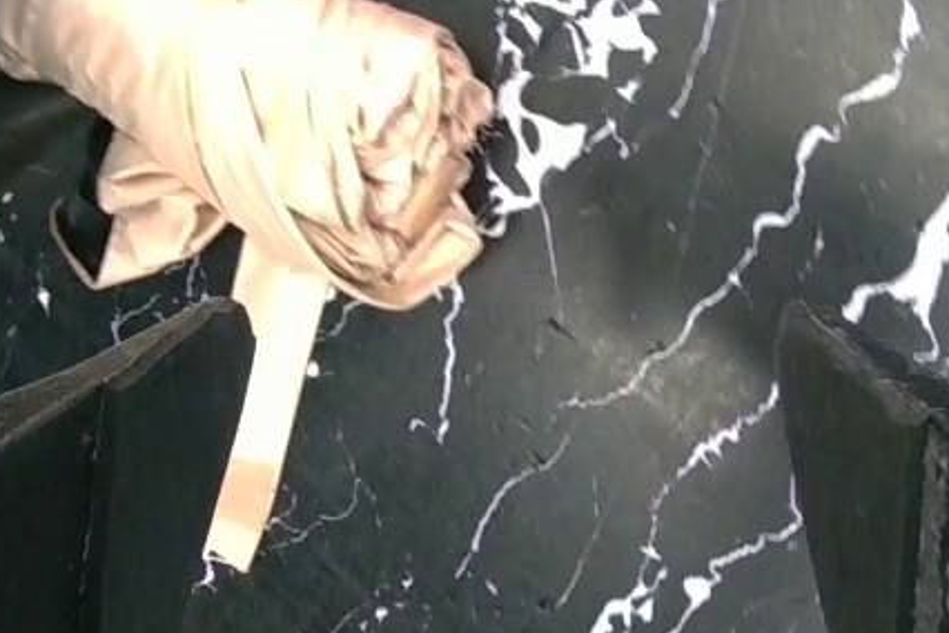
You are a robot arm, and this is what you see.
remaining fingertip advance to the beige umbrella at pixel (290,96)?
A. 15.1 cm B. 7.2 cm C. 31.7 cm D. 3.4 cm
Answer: B
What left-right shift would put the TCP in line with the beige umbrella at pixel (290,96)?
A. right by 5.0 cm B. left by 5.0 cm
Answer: B
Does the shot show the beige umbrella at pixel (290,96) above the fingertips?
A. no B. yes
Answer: B
